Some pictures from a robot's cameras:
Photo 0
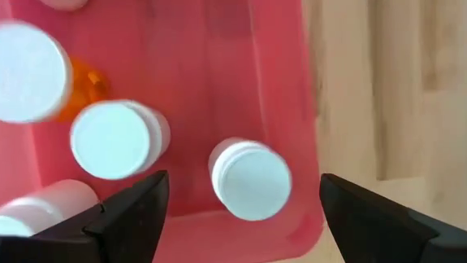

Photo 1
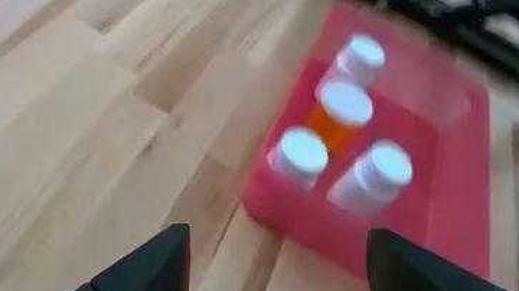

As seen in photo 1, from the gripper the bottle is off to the right.
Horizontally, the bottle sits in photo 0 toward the left.
